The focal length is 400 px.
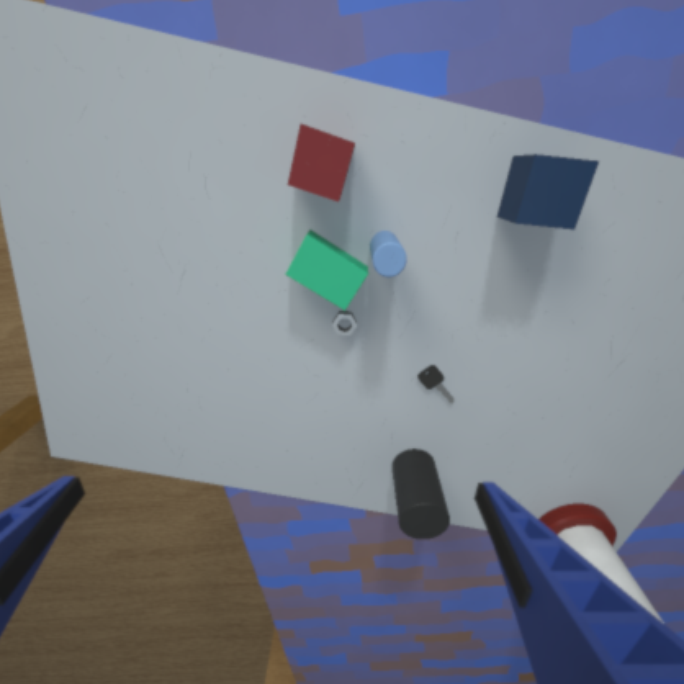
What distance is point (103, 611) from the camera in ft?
6.442

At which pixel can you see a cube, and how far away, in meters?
(319, 162), 0.285 meters

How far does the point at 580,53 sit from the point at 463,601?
0.601 meters

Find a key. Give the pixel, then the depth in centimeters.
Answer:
(434, 380), 38.2 centimeters

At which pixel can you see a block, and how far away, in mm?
(328, 270), 319 mm

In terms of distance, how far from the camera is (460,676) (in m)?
0.593

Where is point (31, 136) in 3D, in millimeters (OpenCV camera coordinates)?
(-235, -152, 318)

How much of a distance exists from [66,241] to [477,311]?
36.0 cm

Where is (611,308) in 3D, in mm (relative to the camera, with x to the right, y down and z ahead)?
(236, -27, 355)

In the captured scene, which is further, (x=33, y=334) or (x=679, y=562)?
(x=679, y=562)

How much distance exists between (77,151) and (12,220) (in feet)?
0.285

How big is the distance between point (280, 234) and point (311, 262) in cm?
4.4

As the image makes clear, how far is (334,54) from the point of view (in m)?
0.296

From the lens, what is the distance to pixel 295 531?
47.3 centimetres

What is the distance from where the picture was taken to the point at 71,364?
1.280 ft

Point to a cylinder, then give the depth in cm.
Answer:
(387, 254), 28.3 cm

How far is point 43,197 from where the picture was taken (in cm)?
33.4

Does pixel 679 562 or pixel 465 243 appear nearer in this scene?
pixel 465 243

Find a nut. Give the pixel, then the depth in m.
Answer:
(344, 329), 0.364 m

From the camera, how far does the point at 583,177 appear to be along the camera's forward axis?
27.9 centimetres

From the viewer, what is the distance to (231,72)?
0.985 feet
